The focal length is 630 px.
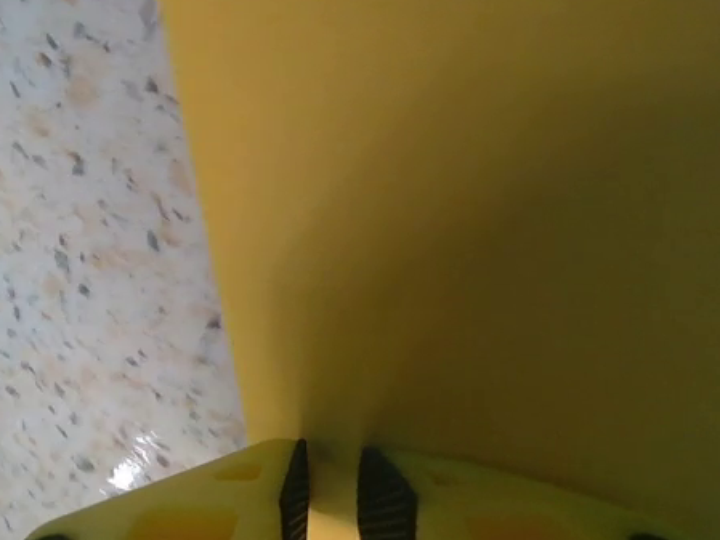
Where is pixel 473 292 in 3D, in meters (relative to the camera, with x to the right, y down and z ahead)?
(0.013, 0.003, 0.074)

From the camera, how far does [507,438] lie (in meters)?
0.079

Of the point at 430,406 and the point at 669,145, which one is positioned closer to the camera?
the point at 669,145

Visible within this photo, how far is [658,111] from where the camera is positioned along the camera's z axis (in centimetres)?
6.1

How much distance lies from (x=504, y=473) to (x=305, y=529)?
3.3 cm

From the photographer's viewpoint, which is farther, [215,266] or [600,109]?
[215,266]

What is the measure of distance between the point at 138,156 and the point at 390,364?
4.6cm

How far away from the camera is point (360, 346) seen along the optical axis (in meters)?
0.083

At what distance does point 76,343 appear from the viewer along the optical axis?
108 millimetres

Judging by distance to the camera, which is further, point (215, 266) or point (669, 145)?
point (215, 266)

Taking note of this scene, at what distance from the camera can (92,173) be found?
0.094 metres

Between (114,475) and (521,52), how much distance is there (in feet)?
0.331

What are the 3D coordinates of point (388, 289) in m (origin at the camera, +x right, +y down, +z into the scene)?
(0.004, 0.002, 0.078)

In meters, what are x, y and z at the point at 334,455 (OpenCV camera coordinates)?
(-0.004, 0.027, 0.092)

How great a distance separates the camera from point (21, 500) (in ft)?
0.433

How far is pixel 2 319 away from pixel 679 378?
11.1cm

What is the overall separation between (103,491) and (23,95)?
73mm

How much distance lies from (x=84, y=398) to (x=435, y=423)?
66mm

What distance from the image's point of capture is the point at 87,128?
9.1 centimetres

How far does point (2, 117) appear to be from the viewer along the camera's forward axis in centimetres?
9.8

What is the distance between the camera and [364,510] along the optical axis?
0.089m
